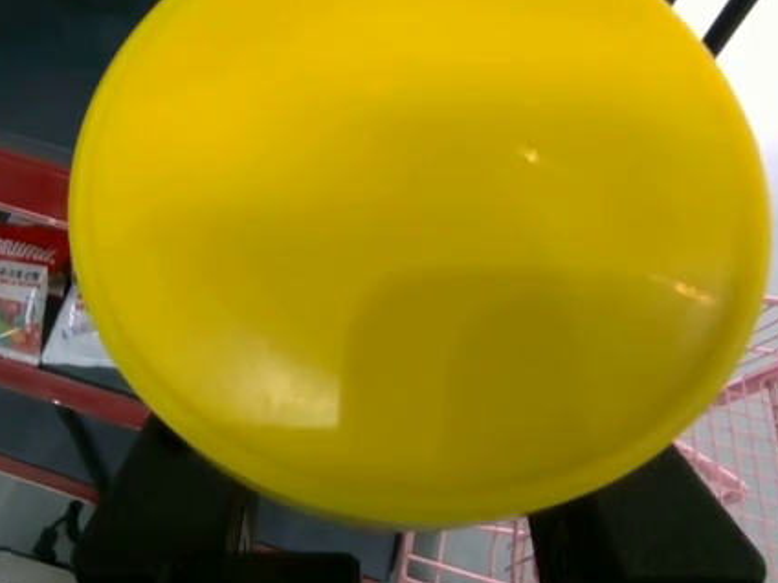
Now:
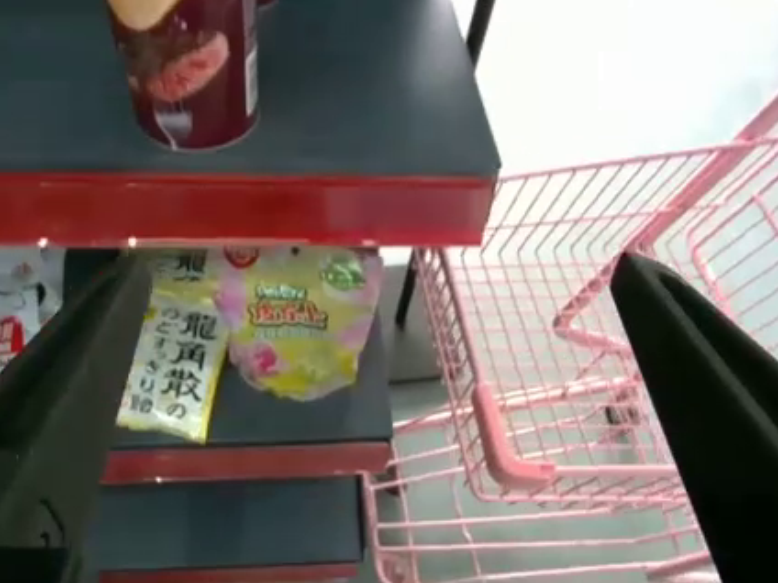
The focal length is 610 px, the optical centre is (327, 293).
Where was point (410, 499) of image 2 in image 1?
[449, 539]
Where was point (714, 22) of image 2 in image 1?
out of view
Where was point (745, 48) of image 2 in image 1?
out of view
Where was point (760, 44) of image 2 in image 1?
out of view
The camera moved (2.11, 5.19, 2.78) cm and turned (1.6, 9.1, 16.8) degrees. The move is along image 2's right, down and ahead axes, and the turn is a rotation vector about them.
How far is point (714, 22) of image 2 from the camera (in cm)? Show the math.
Same point in image 1: out of view, so can't triangulate
Estimated depth ≈ 227.8 cm
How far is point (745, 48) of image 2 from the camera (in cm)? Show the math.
Same point in image 1: out of view, so can't triangulate
Estimated depth ≈ 221.2 cm
